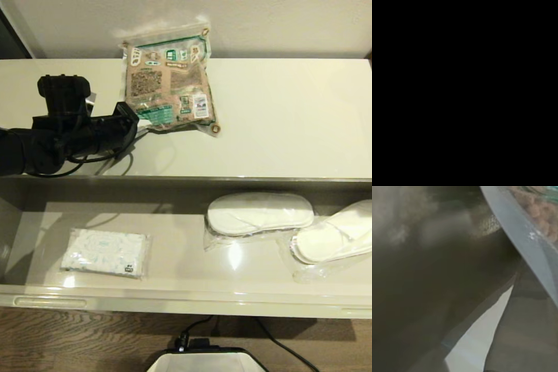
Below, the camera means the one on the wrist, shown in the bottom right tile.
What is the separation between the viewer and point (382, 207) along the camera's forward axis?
251 mm

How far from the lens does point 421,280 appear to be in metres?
0.30

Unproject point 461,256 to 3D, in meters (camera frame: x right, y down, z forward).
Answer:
(-0.002, -0.019, 0.312)

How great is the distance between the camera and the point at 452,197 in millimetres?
280

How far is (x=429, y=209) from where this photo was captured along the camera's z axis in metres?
0.27

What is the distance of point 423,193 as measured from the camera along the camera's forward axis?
264 mm

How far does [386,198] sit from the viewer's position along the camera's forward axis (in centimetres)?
24.9

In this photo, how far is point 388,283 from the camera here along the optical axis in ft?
0.92

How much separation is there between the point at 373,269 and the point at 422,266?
0.127 ft

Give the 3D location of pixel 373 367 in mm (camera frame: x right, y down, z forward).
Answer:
(-67, 66, 309)

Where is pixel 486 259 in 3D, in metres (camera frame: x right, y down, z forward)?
(0.019, -0.017, 0.329)

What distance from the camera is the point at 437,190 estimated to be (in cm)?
27.0

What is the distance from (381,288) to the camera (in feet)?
0.92
